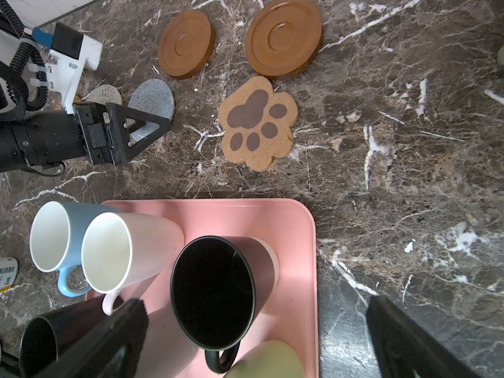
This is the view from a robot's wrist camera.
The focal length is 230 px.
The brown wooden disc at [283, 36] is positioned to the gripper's right.
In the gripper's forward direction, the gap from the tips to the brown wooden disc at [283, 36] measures 30.6 cm.
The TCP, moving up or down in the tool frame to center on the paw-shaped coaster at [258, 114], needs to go 1.7 cm up.
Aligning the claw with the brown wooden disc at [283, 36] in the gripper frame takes 4.1 cm right and 10.6 cm up.
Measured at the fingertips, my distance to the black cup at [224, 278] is 20.3 cm.
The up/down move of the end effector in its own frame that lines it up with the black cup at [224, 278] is 14.2 cm down.
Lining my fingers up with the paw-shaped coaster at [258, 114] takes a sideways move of 0.6 cm right.
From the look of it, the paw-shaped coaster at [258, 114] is 31.9 cm from the camera.
